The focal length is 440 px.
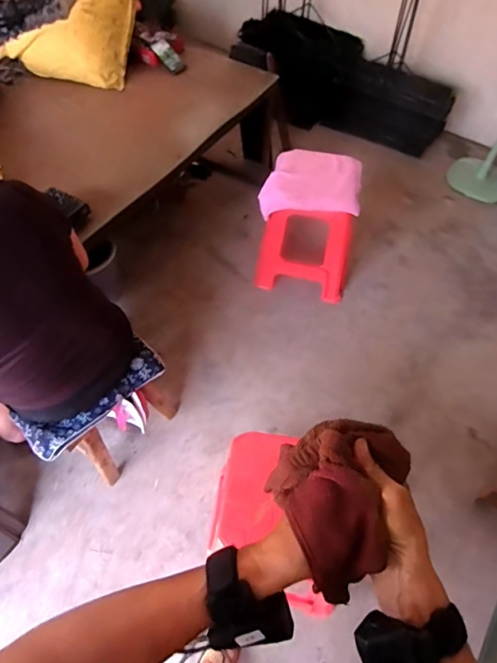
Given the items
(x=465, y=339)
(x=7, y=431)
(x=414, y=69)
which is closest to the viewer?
(x=7, y=431)

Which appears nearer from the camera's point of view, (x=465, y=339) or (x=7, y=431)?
(x=7, y=431)

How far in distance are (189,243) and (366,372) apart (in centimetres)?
90.2

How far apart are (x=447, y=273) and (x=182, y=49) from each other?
4.778 feet

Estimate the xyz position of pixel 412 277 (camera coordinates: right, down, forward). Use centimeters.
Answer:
(68.2, -22.3, 180.9)

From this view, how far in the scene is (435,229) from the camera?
1.926 m

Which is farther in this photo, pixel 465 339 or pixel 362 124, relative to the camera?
pixel 362 124

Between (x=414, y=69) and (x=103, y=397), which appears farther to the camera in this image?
(x=414, y=69)

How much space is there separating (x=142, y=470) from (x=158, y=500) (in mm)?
102

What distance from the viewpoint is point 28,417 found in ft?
3.459

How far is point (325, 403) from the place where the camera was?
60.55 inches

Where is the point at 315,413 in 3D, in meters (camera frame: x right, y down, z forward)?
(0.234, 0.285, 1.512)

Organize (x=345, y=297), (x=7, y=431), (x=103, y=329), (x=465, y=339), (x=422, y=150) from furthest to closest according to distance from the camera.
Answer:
(x=422, y=150), (x=345, y=297), (x=465, y=339), (x=7, y=431), (x=103, y=329)

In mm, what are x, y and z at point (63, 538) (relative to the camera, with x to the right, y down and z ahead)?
(-537, 600, 1266)

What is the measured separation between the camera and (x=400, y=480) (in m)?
0.393

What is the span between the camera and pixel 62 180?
131.4 centimetres

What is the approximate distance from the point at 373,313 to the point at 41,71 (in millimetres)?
1632

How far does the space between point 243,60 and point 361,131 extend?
31.60 inches

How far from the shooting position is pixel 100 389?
1.129 meters

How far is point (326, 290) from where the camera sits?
1.679 m

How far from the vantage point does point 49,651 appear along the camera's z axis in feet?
1.015

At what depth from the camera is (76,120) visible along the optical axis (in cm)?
166.9

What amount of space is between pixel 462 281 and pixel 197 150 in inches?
45.70
